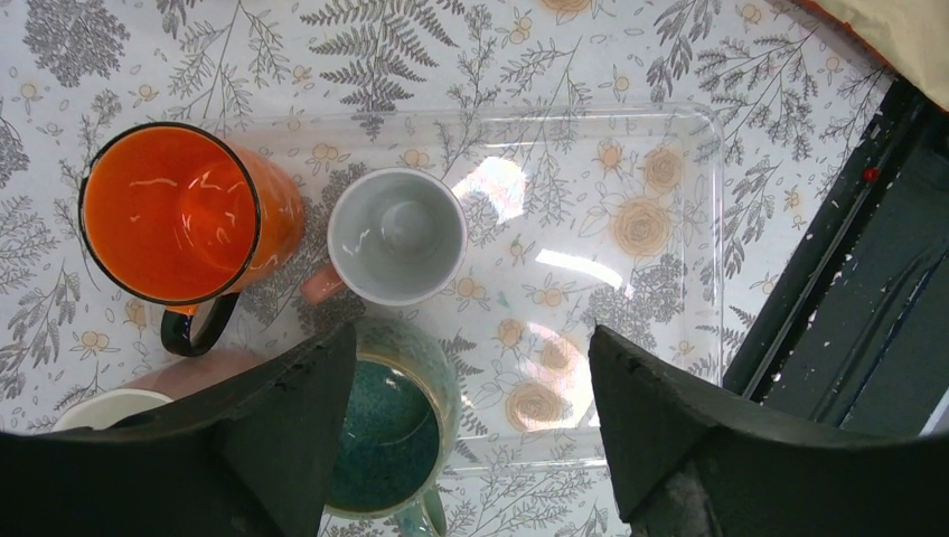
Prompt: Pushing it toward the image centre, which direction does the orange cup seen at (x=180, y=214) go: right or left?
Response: Right.

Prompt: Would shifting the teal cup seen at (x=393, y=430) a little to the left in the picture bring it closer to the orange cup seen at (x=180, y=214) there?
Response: Yes.

